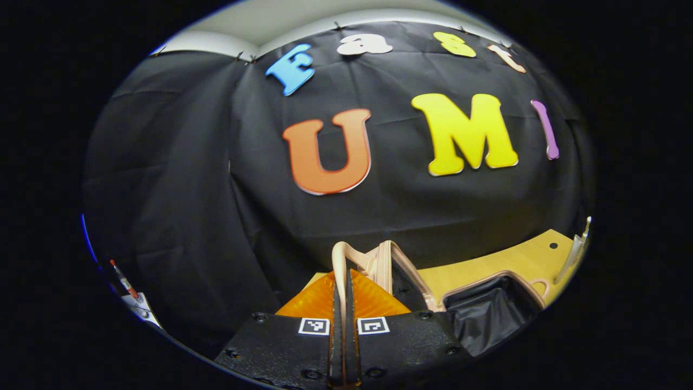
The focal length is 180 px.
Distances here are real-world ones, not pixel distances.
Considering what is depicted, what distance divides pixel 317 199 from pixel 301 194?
0.061 meters

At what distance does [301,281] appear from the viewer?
2.036 ft

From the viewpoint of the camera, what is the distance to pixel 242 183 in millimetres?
598

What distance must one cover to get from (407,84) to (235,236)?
87.7cm

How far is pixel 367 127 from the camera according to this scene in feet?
1.563

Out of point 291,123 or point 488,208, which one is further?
point 291,123

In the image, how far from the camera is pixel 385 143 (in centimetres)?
46.7

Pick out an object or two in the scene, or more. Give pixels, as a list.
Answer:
- white tube [571, 255]

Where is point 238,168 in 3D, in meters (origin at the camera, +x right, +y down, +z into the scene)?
(-0.431, -0.138, 0.597)

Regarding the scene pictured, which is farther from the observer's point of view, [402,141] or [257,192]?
[257,192]

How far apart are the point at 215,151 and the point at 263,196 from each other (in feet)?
1.043

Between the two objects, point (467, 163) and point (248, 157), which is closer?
point (467, 163)

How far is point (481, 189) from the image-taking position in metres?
0.395

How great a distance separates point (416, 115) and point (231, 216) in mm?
763

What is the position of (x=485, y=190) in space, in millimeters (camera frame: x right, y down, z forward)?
(418, -29, 390)

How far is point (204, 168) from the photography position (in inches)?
19.59

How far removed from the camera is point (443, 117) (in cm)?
40.2

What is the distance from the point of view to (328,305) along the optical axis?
0.280 ft
